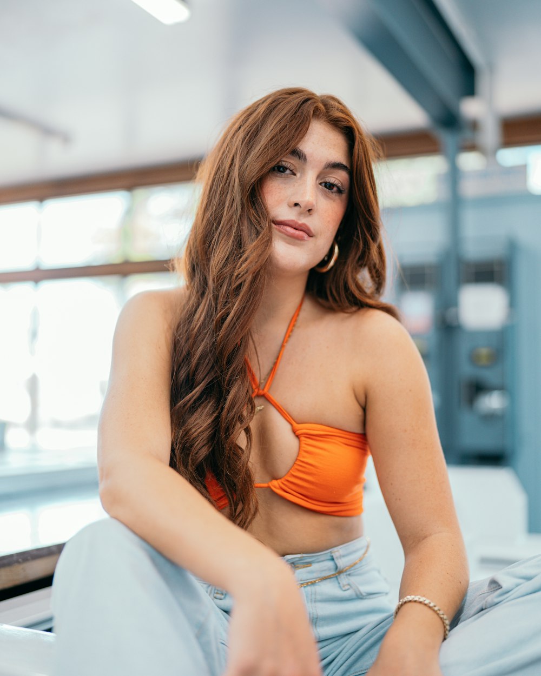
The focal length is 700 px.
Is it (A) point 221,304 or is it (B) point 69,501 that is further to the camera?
(B) point 69,501

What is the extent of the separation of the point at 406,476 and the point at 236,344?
38cm

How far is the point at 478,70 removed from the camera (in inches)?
179

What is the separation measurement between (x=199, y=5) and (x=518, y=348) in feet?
10.6

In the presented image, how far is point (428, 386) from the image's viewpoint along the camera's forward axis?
130 cm

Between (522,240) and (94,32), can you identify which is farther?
(522,240)

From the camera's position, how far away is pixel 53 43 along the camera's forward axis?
4.22 metres

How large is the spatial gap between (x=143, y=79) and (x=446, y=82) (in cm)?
205

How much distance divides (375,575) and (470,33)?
3579mm

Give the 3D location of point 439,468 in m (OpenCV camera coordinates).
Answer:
(0.30, 0.23, 1.24)

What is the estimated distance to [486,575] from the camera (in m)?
3.07

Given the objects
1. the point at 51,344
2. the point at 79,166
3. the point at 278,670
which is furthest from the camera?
the point at 79,166

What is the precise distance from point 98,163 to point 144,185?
51 centimetres

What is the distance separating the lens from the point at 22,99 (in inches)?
200

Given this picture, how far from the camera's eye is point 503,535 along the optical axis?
12.1 ft

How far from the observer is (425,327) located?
5145 mm

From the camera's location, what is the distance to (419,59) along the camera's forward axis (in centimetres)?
352

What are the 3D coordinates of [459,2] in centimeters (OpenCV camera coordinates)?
(97, -172, 360)

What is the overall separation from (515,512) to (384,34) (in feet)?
8.18

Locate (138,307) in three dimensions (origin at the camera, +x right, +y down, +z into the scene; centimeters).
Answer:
(-24, -5, 126)

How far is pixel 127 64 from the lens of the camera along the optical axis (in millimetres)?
4566

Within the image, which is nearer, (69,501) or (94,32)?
(69,501)

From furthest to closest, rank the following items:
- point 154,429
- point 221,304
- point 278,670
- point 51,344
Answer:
point 51,344 → point 221,304 → point 154,429 → point 278,670
